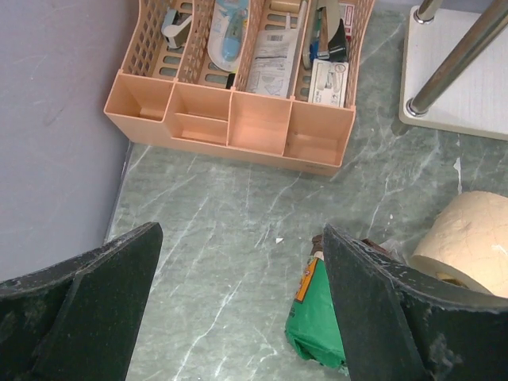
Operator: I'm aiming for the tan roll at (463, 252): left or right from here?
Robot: Right
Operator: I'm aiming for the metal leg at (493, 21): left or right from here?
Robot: Right
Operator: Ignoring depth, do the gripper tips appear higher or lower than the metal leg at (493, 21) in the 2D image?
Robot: Lower
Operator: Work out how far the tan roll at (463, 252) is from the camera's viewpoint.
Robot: Approximately 34.0cm
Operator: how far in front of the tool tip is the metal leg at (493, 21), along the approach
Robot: Approximately 22.1cm
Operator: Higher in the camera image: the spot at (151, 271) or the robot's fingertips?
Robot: The robot's fingertips
